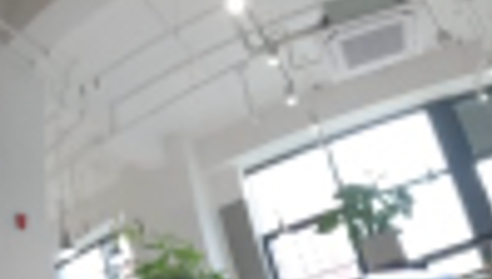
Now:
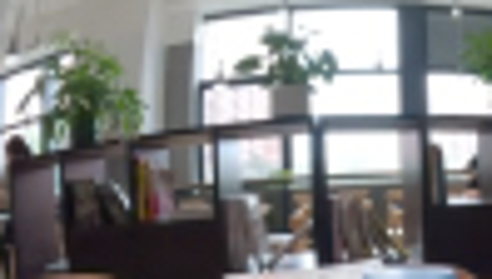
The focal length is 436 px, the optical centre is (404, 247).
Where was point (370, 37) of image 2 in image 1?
[411, 147]
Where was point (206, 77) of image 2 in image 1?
[267, 229]
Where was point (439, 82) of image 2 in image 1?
[491, 168]
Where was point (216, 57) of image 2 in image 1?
[270, 207]
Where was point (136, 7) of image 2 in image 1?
[177, 178]
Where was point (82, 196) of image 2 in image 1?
out of view
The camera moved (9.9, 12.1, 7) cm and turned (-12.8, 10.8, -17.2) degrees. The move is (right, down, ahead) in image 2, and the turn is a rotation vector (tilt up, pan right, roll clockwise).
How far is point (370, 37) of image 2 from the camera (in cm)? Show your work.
Match in image 1: (411, 147)
Lens distortion: too large to triangulate
Depth by eye: about 583.7 cm
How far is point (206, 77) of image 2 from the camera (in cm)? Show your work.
Match in image 1: (267, 229)
Lens distortion: too large to triangulate
Depth by eye: about 555.6 cm
